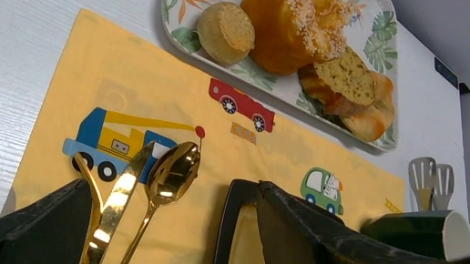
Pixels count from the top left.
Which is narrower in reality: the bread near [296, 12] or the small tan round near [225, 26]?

small tan round

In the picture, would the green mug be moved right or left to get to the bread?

left

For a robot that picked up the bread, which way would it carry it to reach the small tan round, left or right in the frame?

left

